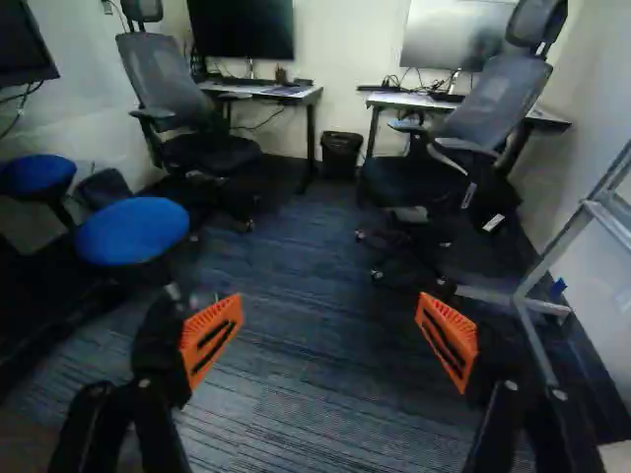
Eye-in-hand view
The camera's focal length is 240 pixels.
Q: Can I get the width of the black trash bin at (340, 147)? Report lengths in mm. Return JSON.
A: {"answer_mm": 316}
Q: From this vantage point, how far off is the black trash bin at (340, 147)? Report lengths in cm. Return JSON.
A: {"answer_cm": 207}
